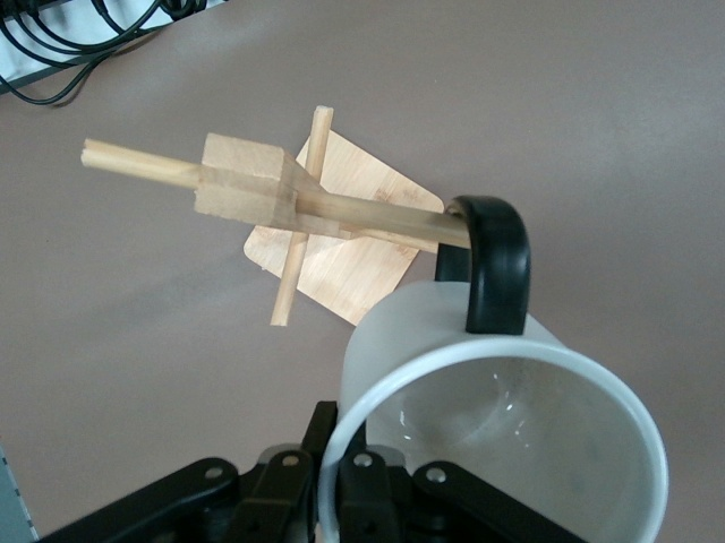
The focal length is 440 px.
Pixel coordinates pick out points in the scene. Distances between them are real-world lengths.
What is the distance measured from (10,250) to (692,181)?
749 millimetres

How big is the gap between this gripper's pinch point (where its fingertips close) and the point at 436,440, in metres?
0.066

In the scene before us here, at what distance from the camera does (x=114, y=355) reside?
0.495 meters

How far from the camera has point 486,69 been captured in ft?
1.500

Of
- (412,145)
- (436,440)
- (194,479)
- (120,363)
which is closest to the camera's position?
(194,479)

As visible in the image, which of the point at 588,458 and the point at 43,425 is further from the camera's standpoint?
the point at 43,425

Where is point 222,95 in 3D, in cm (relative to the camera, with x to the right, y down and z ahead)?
(-15.5, -19.5, 47.1)

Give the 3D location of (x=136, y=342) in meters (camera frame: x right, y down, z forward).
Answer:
(-0.259, 0.075, 0.493)

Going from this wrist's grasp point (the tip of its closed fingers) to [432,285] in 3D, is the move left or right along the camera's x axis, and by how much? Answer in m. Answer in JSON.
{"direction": "right", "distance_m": 0.037}

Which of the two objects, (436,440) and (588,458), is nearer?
(588,458)

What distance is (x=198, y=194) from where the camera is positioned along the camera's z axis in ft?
0.451

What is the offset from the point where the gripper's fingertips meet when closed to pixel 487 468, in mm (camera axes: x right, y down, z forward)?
(64, 23, 28)

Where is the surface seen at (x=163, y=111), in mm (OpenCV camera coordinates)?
(-221, -180, 475)

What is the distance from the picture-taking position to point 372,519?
3.44 inches

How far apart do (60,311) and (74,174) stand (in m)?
0.156

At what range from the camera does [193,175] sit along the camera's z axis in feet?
0.506

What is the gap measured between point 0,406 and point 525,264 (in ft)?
2.055

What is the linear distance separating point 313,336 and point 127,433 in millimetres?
245

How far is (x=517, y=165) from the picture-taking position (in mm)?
462

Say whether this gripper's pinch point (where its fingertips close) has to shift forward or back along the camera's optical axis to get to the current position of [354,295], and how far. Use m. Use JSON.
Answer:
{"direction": "forward", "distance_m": 0.304}

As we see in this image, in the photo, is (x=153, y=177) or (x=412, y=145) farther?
(x=412, y=145)

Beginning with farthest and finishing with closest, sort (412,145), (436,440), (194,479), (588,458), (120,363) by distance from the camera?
(120,363) > (412,145) > (436,440) > (588,458) > (194,479)

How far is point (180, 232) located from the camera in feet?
1.584

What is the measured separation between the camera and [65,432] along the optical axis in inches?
19.84

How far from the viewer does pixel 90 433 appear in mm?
503

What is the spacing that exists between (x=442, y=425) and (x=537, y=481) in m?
0.051

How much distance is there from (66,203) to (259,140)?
0.757 feet
